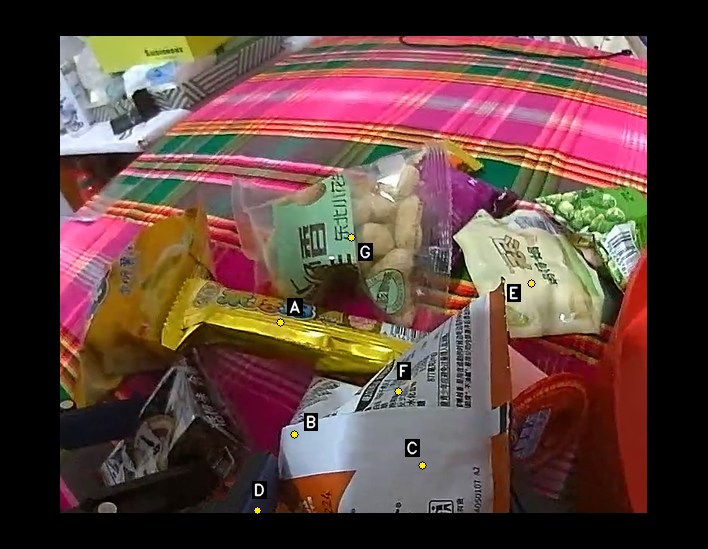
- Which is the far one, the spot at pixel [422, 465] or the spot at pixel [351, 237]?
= spot at pixel [351, 237]
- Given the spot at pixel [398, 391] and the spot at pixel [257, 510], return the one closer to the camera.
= spot at pixel [257, 510]
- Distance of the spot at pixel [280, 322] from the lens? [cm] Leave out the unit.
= 16.5
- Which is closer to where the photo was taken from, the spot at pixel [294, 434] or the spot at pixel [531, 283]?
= spot at pixel [294, 434]
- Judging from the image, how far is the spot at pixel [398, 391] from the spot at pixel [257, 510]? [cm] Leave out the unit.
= 4.8
